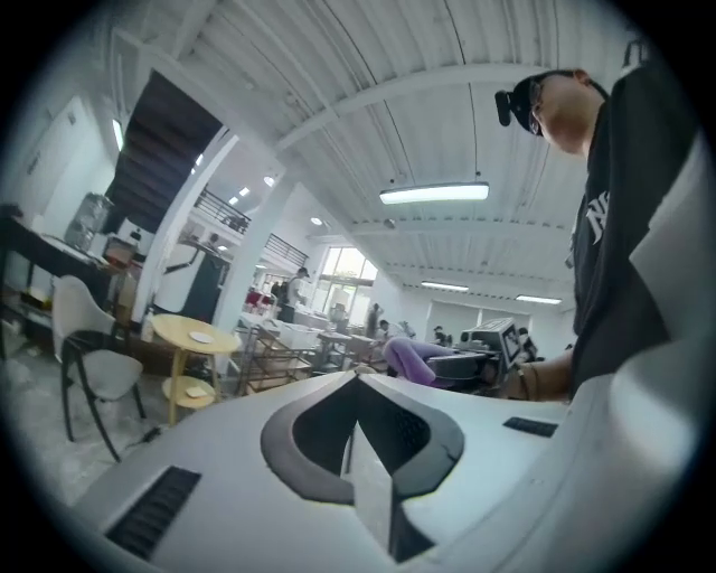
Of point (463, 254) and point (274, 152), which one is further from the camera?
point (463, 254)

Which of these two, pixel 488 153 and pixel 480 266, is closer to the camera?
pixel 488 153

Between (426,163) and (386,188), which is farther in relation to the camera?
(386,188)

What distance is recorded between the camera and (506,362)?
18.8 centimetres

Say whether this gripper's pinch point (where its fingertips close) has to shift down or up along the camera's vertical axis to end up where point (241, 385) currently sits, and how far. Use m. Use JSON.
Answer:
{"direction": "down", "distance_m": 0.921}

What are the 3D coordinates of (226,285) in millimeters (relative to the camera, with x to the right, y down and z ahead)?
(-1397, -14, 1537)

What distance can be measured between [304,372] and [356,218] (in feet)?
8.57

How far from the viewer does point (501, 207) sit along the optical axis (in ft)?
5.41

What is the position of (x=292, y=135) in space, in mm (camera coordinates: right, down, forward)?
(-698, -1611, 1380)

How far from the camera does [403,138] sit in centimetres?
132.5

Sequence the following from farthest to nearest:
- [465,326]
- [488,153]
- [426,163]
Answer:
[465,326] > [426,163] > [488,153]

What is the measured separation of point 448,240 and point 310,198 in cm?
240.9

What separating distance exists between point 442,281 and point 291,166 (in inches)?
159.38

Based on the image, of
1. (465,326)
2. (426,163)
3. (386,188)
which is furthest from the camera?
(465,326)

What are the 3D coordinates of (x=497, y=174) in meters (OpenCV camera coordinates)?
(1.449, -1.184, 1.275)

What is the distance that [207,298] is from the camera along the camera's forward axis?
159.5cm

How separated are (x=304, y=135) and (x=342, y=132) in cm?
40.0

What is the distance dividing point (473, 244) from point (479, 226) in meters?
0.66

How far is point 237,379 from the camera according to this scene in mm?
1353

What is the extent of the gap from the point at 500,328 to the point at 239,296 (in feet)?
6.59

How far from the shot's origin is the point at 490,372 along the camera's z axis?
19.7 centimetres

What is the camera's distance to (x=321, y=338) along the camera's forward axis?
2.60 meters

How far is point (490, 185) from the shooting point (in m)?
1.44

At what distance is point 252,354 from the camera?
1433mm

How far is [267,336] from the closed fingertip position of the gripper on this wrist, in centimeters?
170.1

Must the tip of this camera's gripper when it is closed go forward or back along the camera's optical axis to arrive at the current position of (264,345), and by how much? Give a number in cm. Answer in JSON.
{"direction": "forward", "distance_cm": 127.1}

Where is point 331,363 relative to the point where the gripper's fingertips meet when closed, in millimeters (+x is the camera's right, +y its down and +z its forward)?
(-531, 1441, 3037)
